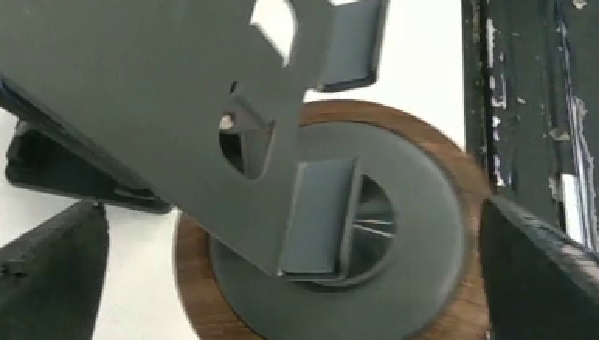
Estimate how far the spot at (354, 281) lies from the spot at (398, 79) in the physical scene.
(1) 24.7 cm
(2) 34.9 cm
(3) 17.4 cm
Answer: (2) 34.9 cm
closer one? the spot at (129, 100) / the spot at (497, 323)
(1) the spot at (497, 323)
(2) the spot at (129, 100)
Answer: (2) the spot at (129, 100)
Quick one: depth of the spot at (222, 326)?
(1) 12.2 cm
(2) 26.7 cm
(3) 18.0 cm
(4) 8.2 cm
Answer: (3) 18.0 cm
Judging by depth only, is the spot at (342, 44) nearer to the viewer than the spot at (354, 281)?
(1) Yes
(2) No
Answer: (1) Yes
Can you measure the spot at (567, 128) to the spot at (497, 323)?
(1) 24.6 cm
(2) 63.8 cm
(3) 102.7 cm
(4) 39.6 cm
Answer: (4) 39.6 cm
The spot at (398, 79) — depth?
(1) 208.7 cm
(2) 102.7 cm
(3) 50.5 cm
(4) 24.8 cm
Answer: (3) 50.5 cm
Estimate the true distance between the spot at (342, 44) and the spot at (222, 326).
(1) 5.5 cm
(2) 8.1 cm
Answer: (2) 8.1 cm
